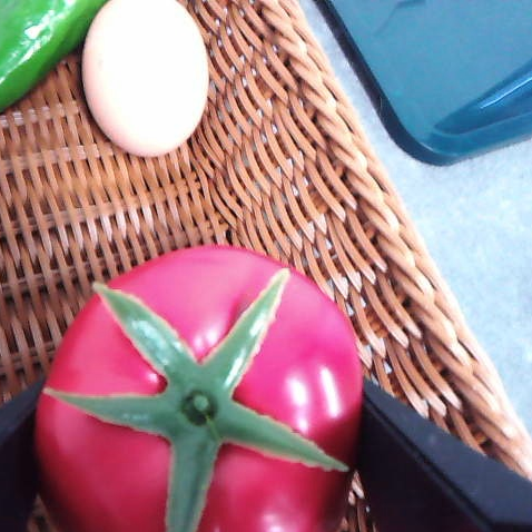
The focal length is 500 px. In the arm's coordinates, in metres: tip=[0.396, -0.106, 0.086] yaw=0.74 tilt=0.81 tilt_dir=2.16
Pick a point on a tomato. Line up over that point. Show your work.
Tomato: pixel (204, 390)
Where the gripper would land: (205, 389)
Error right in the image ≈ -0.007 m
Error up in the image ≈ -0.007 m
Image right, in the arm's axes = (cos(yaw), sin(yaw)) = (cos(0.74), sin(0.74)) = (0.738, 0.674)
Image up, in the arm's axes = (-sin(yaw), cos(yaw)) = (-0.674, 0.738)
Move = error right × image right + error up × image up = -0.007 × (0.738, 0.674) + (-0.007) × (-0.674, 0.738) = (0.000, -0.010) m
Goal = tip + move = (0.396, -0.106) + (0.000, -0.010) = (0.396, -0.116) m
Length of the move = √(0.000² + (-0.010)²) = 0.010 m
Lined up before the move (within 0.02 m)? 0.010 < 0.02, so yes
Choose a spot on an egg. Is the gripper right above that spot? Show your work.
Egg: pixel (146, 72)
Where the gripper would land: (205, 389)
Error right in the image ≈ -0.019 m
Error up in the image ≈ 0.102 m
Image right, in the arm's axes = (cos(yaw), sin(yaw)) = (cos(0.74), sin(0.74)) = (0.738, 0.674)
Image up, in the arm's axes = (-sin(yaw), cos(yaw)) = (-0.674, 0.738)
Move = error right × image right + error up × image up = -0.019 × (0.738, 0.674) + 0.102 × (-0.674, 0.738) = (-0.083, 0.062) m
Goal = tip + move = (0.396, -0.106) + (-0.083, 0.062) = (0.313, -0.044) m
Length of the move = √((-0.083)² + 0.062²) = 0.104 m
Lined up (within 0.02 m)? 0.104 ≥ 0.02, so no
